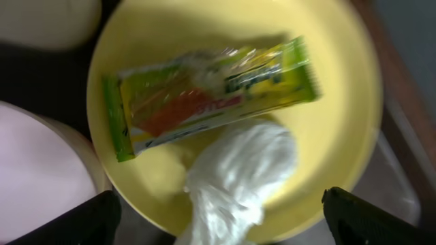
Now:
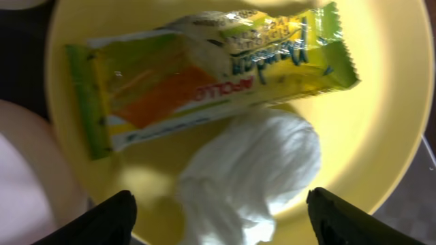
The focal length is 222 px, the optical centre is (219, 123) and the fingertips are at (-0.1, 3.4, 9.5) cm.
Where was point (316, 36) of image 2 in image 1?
[288, 62]
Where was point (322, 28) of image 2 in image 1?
[292, 56]
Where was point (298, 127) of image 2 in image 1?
[277, 132]
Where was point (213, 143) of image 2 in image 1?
[213, 145]
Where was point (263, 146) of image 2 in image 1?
[252, 148]
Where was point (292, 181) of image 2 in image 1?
[276, 175]
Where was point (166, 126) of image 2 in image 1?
[175, 134]
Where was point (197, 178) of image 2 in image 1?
[202, 174]
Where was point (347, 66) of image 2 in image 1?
[311, 83]
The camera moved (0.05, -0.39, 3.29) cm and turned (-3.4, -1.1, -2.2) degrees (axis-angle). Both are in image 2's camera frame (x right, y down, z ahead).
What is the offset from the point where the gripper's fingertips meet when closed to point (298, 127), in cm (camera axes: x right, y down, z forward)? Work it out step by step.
In image 1: (277, 132)
Lens distortion: small
Corrected for the turn = (277, 132) rotated by (3.4, 1.1, 2.2) degrees = (281, 121)
Shift in x = 281 - 298 = -17 px
Pixels from centre = 281 - 219 = 62 px
Depth = (focal length × move right - pixels from centre × move ahead) / shift = (222 × 0.05 - 62 × 3.29) / (-17) = (11.1 - 203.98) / (-17) = -192.88 / (-17) = 11.3 cm
Right of the camera = (x - centre x) × depth / focal length = (298 - 219) × 11.3 / 222 = 4.0 cm
Down from the camera = (y - centre y) × depth / focal length = (127 - 123) × 11.3 / 222 = 0.2 cm
Offset = (right, down, depth) - fingertips = (4.0, 0.2, 11.3) - (-0.1, 3.4, 9.5) = (4.1, -3.2, 1.8) cm
Between the fingers? no
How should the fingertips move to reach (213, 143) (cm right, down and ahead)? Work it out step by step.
In image 1: (213, 145)
Lens distortion: small
Corrected for the turn = (213, 145) rotated by (3.4, 1.1, 2.2) degrees = (217, 132)
Shift in y = 132 - 143 = -11 px
Pixels from centre = 132 - 123 = 9 px
Depth = (focal length × move down - pixels from centre × move ahead) / shift = (222 × (-0.39) - 9 × 3.29) / (-11) = (-86.58 - 29.61) / (-11) = -116.19 / (-11) = 10.6 cm
Right of the camera = (x - centre x) × depth / focal length = (213 - 219) × 10.6 / 222 = -0.3 cm
Down from the camera = (y - centre y) × depth / focal length = (143 - 123) × 10.6 / 222 = 1.0 cm
Offset = (right, down, depth) - fingertips = (-0.3, 1.0, 10.6) - (-0.1, 3.4, 9.5) = (-0.2, -2.4, 1.1) cm
Between the fingers? no
